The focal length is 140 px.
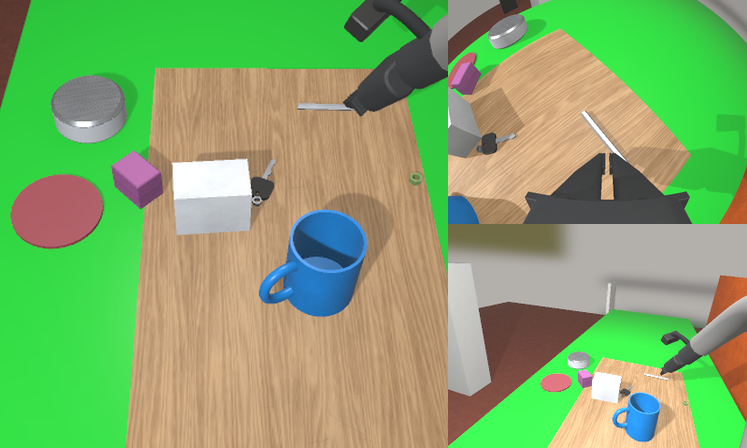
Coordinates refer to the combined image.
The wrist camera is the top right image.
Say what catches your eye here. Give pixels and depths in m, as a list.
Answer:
- block [459, 124]: 0.108 m
- coaster [465, 59]: 0.204 m
- nut [478, 149]: 0.138 m
- key [492, 142]: 0.142 m
- can [507, 31]: 0.188 m

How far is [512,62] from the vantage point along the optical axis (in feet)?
0.650

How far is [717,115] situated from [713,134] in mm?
40

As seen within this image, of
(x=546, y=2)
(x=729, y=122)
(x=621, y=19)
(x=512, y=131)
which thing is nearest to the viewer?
(x=512, y=131)

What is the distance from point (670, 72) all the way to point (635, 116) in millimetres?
112

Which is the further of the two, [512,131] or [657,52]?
[657,52]

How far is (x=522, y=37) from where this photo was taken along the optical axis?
0.736ft

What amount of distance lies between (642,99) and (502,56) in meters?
0.255

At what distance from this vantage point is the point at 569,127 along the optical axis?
0.159 m

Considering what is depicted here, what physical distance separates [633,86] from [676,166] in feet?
0.401

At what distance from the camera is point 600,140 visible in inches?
6.08

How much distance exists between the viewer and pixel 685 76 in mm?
204

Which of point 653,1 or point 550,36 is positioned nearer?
point 550,36

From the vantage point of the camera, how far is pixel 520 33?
0.213 meters

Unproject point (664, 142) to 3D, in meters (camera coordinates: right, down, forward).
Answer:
(0.083, 0.038, 0.156)

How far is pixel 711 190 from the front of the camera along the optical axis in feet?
0.422

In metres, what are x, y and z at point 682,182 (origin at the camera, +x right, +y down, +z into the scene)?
(0.106, 0.089, 0.136)

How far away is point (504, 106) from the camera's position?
0.166 m
